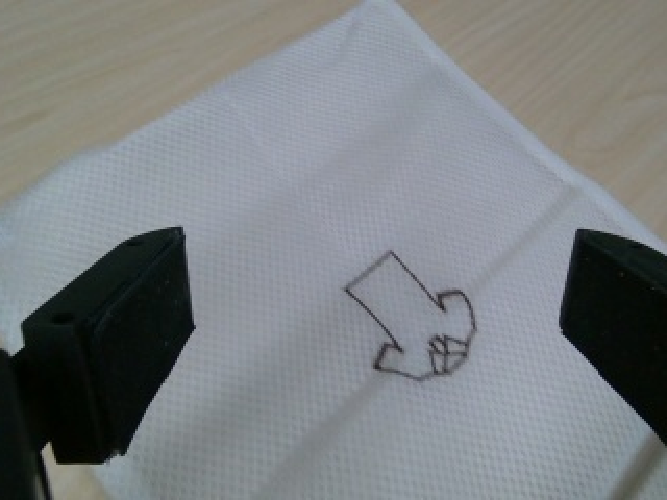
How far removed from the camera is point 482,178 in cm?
27.6

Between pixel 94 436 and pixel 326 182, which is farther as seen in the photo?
pixel 326 182

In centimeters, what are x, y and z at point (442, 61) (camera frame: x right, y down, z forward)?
(7.8, -13.4, 31.7)

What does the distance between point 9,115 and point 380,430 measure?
27.3 cm

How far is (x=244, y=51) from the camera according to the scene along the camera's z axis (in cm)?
30.5

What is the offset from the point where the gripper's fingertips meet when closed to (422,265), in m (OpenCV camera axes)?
(0.036, 0.001, 0.134)

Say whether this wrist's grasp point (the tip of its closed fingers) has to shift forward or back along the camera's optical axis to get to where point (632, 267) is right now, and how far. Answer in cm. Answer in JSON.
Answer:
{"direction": "back", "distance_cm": 3.4}

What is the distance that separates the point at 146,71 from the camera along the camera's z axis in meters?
0.290

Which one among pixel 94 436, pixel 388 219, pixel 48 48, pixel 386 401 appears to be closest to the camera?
pixel 94 436

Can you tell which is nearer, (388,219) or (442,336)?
(442,336)

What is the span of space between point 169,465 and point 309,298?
0.320 feet

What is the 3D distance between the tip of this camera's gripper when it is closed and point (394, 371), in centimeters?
12.2

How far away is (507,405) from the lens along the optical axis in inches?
8.62

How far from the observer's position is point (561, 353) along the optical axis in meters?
0.232

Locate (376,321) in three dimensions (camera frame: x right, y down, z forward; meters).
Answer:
(0.022, 0.037, 0.232)

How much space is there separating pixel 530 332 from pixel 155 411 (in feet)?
0.621

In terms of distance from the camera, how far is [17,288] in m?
0.225

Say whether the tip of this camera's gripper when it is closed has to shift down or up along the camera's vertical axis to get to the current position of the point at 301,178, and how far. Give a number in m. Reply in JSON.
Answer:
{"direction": "up", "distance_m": 0.050}

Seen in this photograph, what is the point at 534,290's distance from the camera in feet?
0.807

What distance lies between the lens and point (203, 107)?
28.2 centimetres

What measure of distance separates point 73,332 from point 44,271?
19.7 cm

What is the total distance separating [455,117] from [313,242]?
13.2 centimetres

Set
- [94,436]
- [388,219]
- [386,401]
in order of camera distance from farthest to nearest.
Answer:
[388,219] → [386,401] → [94,436]

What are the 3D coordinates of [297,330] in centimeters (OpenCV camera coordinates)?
(-1.8, 4.0, 22.7)

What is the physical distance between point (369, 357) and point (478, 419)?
2.35 inches

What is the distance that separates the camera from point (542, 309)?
242 millimetres
